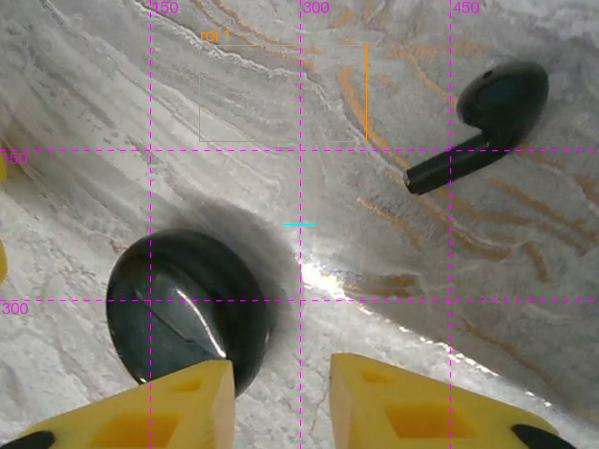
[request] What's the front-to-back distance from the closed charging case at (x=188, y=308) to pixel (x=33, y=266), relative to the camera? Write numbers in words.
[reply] Two inches.
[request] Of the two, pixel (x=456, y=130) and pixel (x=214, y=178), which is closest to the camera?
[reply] Pixel (x=456, y=130).
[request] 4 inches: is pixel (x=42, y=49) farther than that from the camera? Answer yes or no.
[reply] Yes.
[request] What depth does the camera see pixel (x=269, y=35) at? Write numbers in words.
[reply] Four inches.
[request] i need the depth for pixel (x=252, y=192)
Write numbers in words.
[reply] Five inches.
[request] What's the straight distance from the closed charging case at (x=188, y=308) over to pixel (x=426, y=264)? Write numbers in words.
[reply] Two inches.
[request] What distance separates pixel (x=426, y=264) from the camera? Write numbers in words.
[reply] Four inches.
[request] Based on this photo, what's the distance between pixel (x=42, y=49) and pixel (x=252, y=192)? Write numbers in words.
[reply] Four inches.
